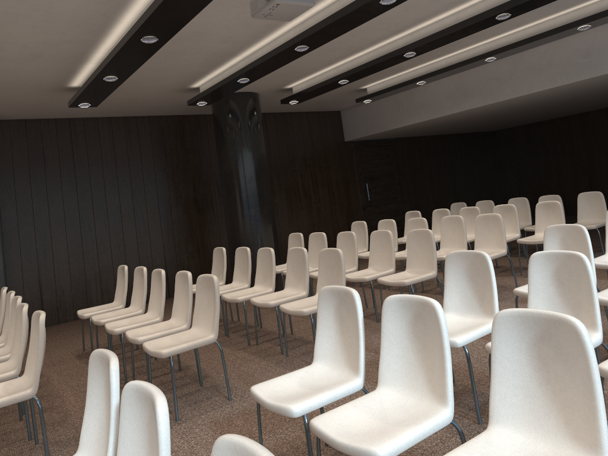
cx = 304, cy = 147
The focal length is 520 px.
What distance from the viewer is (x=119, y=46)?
4.66 meters

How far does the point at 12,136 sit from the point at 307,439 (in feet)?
23.7

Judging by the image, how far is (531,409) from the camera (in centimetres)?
185

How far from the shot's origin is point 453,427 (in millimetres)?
2950

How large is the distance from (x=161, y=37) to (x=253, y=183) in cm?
393

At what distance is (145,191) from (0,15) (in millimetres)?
5077

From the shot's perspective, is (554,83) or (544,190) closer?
(554,83)

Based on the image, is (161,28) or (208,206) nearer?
(161,28)

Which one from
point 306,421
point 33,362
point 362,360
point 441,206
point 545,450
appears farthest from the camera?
point 441,206

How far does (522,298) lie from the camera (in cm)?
560

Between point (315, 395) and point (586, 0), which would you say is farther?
point (586, 0)

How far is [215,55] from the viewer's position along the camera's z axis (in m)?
6.03

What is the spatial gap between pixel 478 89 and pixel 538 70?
1.08 meters

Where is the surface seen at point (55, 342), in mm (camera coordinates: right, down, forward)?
(-3147, 2473, 6591)

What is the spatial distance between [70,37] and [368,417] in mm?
4169

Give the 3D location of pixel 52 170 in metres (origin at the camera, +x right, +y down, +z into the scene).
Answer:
(-3.92, 0.35, 8.10)

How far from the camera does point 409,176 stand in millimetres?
12468

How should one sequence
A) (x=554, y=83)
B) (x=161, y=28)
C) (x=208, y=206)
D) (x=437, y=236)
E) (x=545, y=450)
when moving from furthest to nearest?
1. (x=208, y=206)
2. (x=437, y=236)
3. (x=554, y=83)
4. (x=161, y=28)
5. (x=545, y=450)

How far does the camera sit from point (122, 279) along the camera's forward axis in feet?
20.1

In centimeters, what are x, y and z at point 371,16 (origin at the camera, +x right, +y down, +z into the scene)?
(61, -118, 470)

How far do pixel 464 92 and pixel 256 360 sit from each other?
5915mm

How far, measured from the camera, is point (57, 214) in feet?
26.4

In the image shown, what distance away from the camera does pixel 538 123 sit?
13.5m
